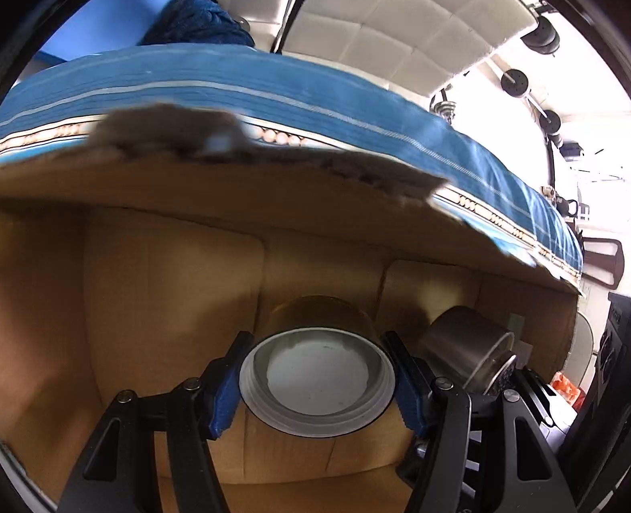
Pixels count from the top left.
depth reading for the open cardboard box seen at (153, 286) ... 11.9cm
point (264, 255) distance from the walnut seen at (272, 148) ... no walnut visible
